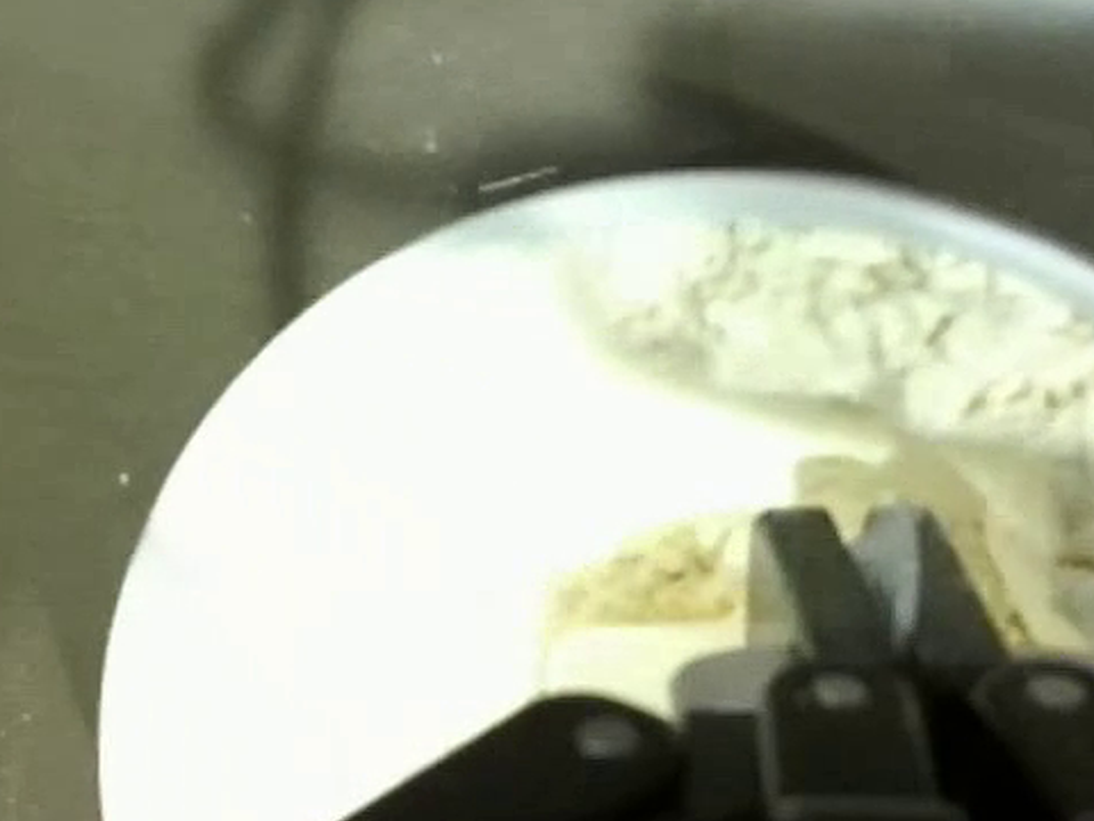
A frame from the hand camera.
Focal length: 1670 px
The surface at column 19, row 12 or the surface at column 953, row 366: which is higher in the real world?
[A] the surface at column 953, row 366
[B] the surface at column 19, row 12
A
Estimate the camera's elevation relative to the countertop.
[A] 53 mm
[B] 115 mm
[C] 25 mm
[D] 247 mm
D
